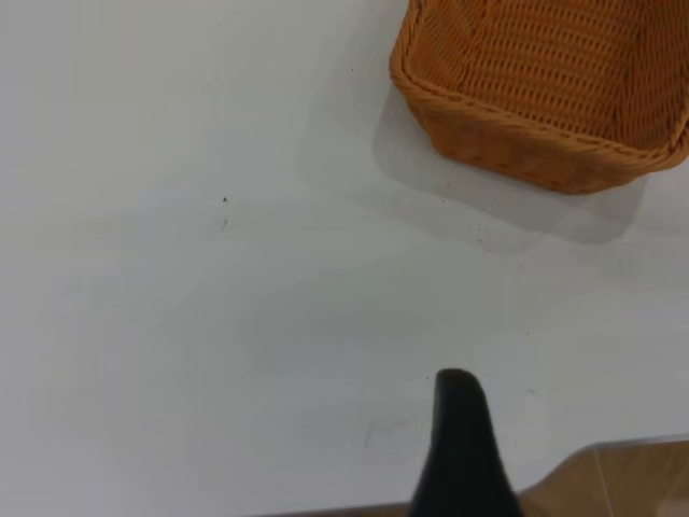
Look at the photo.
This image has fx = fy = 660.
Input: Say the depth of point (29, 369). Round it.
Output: 44 centimetres
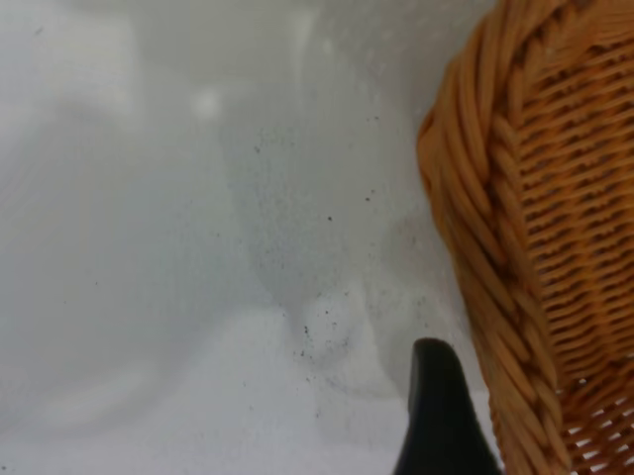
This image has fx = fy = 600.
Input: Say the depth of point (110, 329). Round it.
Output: 20 centimetres
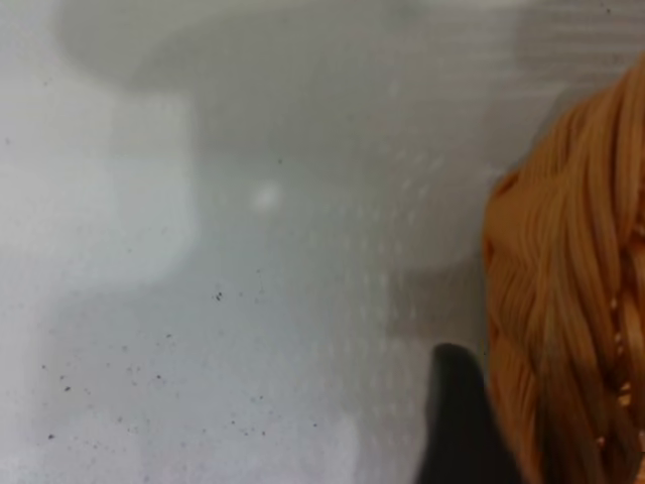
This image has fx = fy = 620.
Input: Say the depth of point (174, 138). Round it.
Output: 16 centimetres
